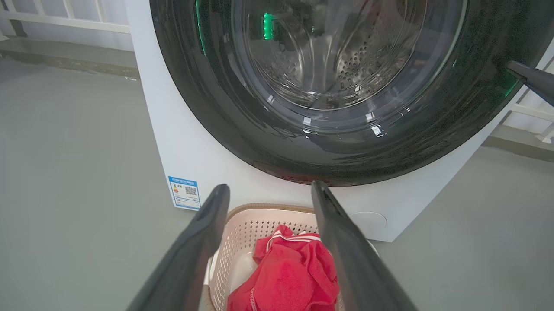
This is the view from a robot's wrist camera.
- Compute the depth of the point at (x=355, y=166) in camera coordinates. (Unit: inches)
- 13.3 inches.
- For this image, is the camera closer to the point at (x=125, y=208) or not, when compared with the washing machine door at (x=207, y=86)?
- No.
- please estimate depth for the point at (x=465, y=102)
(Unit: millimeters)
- 267 millimeters.
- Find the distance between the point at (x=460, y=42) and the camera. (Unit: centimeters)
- 23.9 centimeters.
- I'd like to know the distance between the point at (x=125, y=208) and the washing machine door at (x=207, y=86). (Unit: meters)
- 0.422 meters.
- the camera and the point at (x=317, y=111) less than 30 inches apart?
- Yes.
